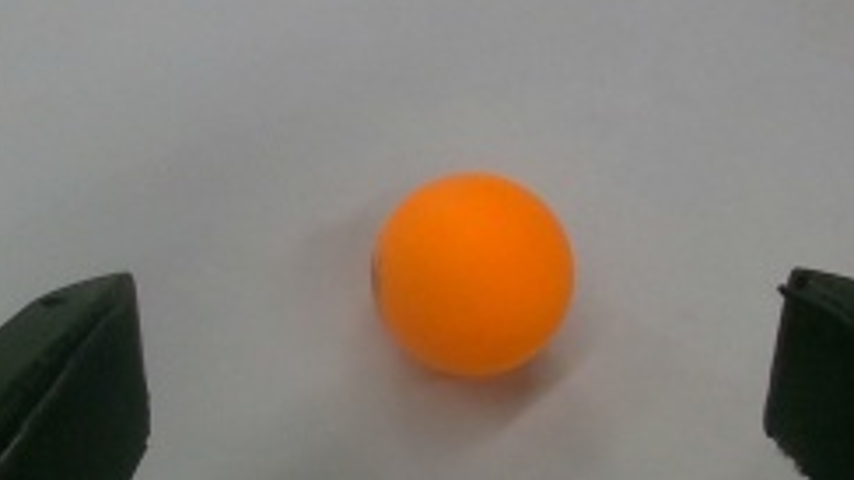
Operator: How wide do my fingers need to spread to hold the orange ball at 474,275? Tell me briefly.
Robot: Close to 38mm.
